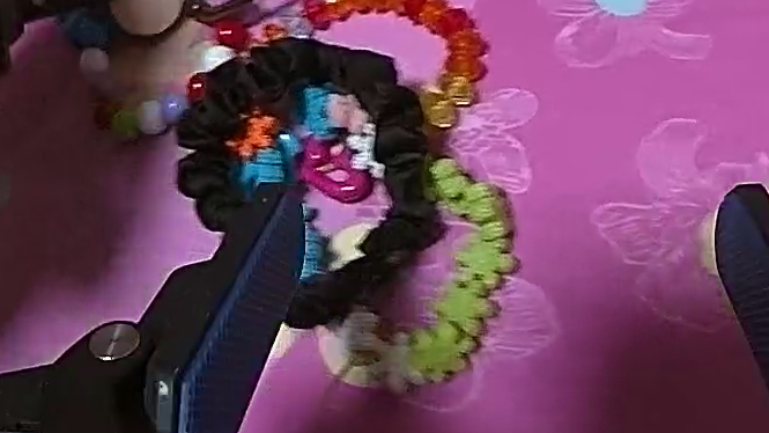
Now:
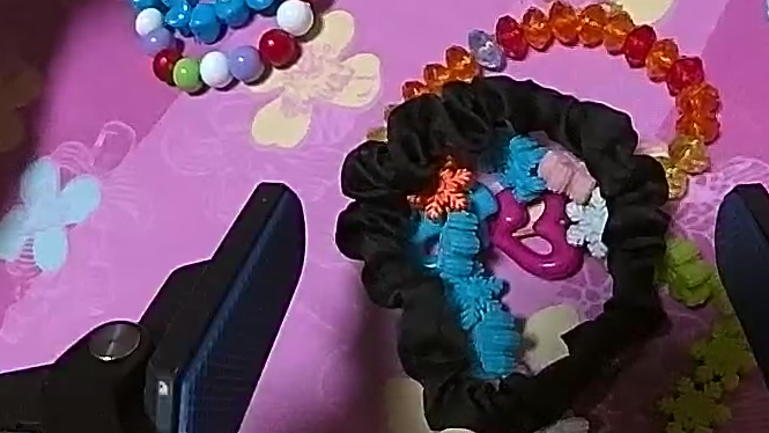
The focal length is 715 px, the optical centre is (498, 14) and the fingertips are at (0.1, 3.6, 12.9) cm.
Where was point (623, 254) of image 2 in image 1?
[392, 170]
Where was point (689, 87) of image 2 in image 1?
[458, 33]
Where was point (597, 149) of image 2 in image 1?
[360, 86]
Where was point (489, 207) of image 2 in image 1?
[295, 147]
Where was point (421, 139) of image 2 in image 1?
[230, 94]
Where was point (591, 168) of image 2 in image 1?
[361, 102]
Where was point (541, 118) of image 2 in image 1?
[322, 68]
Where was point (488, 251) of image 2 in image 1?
[300, 185]
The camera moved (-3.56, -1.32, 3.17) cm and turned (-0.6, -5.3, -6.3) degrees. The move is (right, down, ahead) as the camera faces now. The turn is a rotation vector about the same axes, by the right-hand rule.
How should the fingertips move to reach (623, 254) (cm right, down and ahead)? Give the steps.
Same point in image 1: (392, 170)
Lens distortion: small
With the camera's turn undone = (392, 170) rotated by (0.6, 5.3, 6.3) degrees = (443, 152)
Shift in x = 443 - 623 = -180 px
Pixels from centre = 443 - 498 = -55 px
Depth = (focal length * move right - pixels from centre * move ahead) / shift = (715 * (-3.56) - (-55) * 3.17) / (-180) = (-2545.4 - (-174.35)) / (-180) = -2371.05 / (-180) = 13.2 cm
Right of the camera: about 2.4 cm
Down from the camera: about 4.7 cm
From the fingertips = (right, down, depth) - fingertips = (2.4, 4.7, 13.2) - (0.1, 3.6, 12.9) = (2.3, 1.1, 0.3) cm
Between the fingers? maybe
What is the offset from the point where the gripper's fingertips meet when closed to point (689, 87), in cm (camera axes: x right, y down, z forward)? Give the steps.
Same point in image 1: (458, 33)
Lens distortion: small
With the camera's turn undone = (458, 33) rotated by (0.6, 5.3, 6.3) degrees = (523, 25)
Shift in x = 523 - 689 = -166 px
Pixels from centre = 523 - 498 = 25 px
Depth = (focal length * move right - pixels from centre * move ahead) / shift = (715 * (-3.56) - 25 * 3.17) / (-166) = (-2545.4 - 79.25) / (-166) = -2624.65 / (-166) = 15.8 cm
Right of the camera: about 4.4 cm
Down from the camera: about 1.7 cm
From the fingertips = (right, down, depth) - fingertips = (4.4, 1.7, 15.8) - (0.1, 3.6, 12.9) = (4.3, -1.9, 2.9) cm
Between the fingers? no
